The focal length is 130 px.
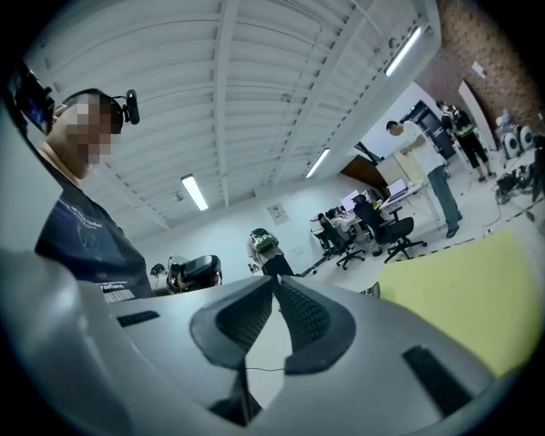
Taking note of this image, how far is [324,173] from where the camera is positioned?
200.70 inches

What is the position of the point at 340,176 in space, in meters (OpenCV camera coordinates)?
(3.173, -1.947, 5.497)

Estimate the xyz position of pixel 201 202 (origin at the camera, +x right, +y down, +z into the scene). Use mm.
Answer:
(-1505, -334, 2525)

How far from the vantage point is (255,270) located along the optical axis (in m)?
3.310

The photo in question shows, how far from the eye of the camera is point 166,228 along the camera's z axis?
308.3cm

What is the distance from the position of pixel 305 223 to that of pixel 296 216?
0.364 meters

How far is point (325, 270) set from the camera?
10.065ft

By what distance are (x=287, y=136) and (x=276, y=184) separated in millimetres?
1938

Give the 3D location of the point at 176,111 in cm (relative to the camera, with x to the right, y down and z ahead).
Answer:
(-123.0, -136.4, 113.4)

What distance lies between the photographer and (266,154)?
114.58 inches

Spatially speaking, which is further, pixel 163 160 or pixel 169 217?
pixel 169 217

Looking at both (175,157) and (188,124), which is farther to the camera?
(175,157)

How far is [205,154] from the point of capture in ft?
6.676

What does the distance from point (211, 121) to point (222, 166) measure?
0.881 meters

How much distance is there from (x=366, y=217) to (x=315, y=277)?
201.8 cm

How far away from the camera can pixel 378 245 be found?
2043 millimetres

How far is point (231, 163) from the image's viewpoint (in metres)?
2.624

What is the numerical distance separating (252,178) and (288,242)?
2171mm

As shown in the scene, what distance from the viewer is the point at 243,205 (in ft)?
13.089

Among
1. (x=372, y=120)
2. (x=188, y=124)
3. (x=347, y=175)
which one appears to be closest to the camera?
(x=188, y=124)

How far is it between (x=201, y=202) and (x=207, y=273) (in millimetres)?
2710

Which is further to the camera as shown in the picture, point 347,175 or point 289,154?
point 347,175

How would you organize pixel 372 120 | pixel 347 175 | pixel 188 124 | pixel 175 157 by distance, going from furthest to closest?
pixel 347 175 > pixel 372 120 > pixel 175 157 > pixel 188 124
